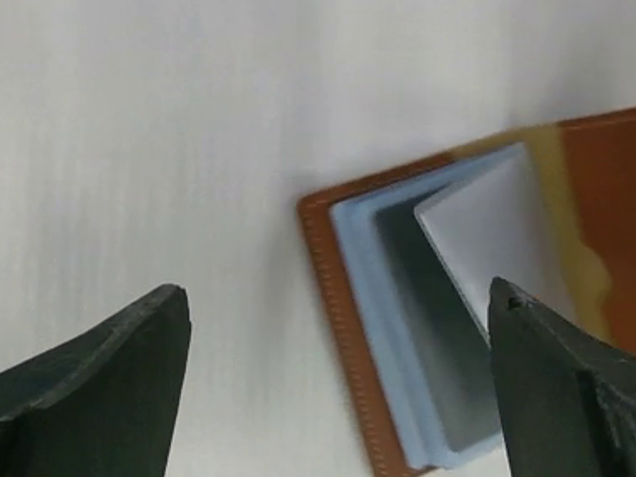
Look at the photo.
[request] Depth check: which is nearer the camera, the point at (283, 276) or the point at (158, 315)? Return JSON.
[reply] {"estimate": "point at (158, 315)"}
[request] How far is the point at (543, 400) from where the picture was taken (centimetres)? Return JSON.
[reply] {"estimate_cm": 10.7}
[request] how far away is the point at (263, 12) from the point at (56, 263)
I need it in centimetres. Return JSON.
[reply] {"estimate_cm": 10.4}
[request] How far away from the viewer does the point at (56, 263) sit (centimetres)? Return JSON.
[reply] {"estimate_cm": 21.1}
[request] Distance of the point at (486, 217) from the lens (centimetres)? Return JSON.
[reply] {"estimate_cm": 22.2}
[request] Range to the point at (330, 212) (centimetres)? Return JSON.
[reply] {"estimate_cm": 22.2}
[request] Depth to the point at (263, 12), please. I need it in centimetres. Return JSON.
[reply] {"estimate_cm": 21.4}
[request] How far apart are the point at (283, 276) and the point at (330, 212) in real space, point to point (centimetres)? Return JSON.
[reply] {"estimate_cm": 2.7}
